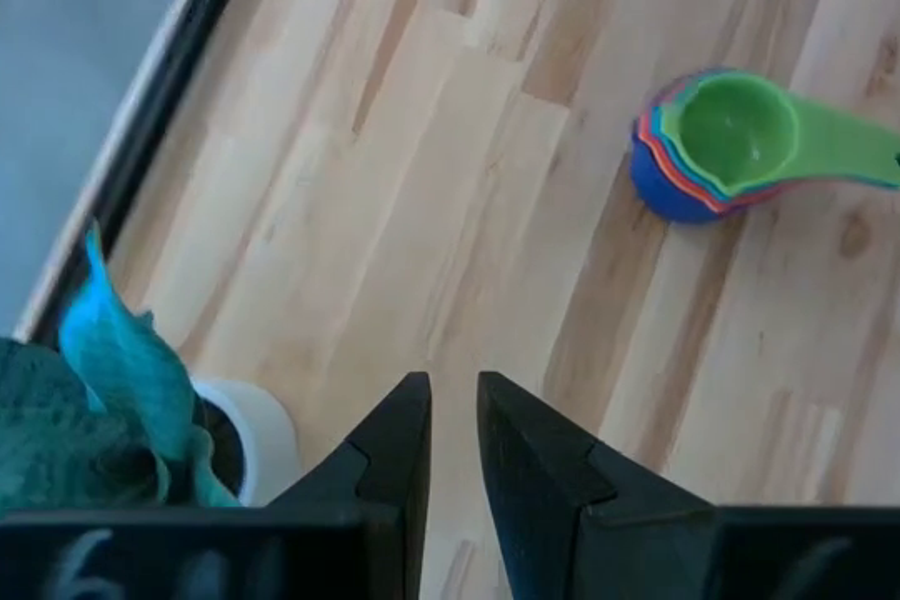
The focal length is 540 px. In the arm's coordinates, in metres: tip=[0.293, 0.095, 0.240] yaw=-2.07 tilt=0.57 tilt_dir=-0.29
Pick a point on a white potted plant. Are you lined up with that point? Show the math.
White potted plant: at (124, 419)
Where the gripper would land: (477, 412)
Offset right in the image: about -0.148 m
Offset up in the image: about -0.004 m
Image right, in the arm's axes = (cos(yaw), sin(yaw)) = (cos(-2.07), sin(-2.07)) = (-0.479, -0.878)
Image up, in the arm's axes = (-sin(yaw), cos(yaw)) = (0.878, -0.479)
Move = offset right * image right + offset up * image up = -0.148 * (-0.479, -0.878) + (-0.004) * (0.878, -0.479) = (0.067, 0.132) m
Goal = tip + move = (0.293, 0.095) + (0.067, 0.132) = (0.360, 0.227) m
Distance to move = sqrt(0.067^2 + 0.132^2) = 0.148 m
Lined up (within 0.02 m)? 0.148 >= 0.02, so no
